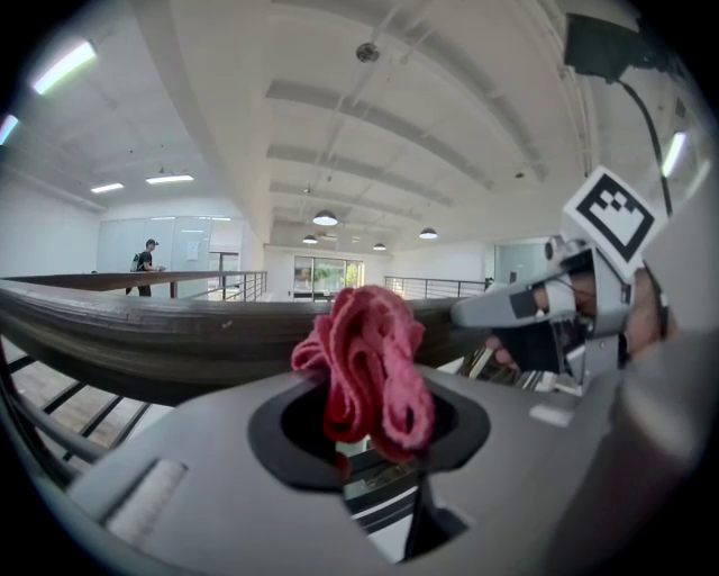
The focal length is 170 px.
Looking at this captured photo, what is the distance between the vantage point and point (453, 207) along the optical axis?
505.2cm

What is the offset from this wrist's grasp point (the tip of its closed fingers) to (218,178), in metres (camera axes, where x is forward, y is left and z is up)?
(1.330, 1.677, 1.243)

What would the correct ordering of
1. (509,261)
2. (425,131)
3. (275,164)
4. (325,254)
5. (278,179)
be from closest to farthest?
(425,131) → (275,164) → (278,179) → (509,261) → (325,254)

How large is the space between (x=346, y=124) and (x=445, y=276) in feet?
17.49

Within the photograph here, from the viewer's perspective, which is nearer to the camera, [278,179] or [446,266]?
[278,179]

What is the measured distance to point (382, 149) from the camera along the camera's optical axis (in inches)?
119.94

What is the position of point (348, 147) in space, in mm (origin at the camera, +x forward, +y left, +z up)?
(3036, 266, 2796)

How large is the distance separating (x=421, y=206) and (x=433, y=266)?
2.25m

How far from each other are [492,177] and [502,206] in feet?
2.82

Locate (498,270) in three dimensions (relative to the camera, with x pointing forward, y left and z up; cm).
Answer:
(500.2, -482.3, 33.3)

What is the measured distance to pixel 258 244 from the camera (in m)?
5.22

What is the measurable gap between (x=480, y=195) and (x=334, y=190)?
452.5cm

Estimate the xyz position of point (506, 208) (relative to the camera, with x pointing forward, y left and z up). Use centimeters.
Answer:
(354.5, -392.1, 193.5)

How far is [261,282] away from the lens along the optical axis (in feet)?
17.72

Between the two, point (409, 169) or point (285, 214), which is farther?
point (285, 214)

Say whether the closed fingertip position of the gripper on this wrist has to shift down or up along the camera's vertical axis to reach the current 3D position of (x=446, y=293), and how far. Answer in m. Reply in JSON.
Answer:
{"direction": "down", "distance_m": 0.406}

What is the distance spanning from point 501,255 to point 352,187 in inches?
218.98

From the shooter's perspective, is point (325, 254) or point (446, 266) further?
point (325, 254)

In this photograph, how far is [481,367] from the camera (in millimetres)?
2958

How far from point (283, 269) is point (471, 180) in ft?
24.27

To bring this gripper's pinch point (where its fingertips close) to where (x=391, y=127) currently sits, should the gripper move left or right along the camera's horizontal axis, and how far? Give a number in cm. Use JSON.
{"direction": "right", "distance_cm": 51.0}

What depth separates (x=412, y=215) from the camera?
6.10 meters

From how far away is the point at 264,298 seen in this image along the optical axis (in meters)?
5.23

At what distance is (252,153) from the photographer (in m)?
2.03

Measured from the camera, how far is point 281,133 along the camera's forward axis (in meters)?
2.45

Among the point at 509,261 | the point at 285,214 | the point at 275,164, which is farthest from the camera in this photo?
the point at 285,214

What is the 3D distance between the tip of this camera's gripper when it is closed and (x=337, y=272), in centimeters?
804.6
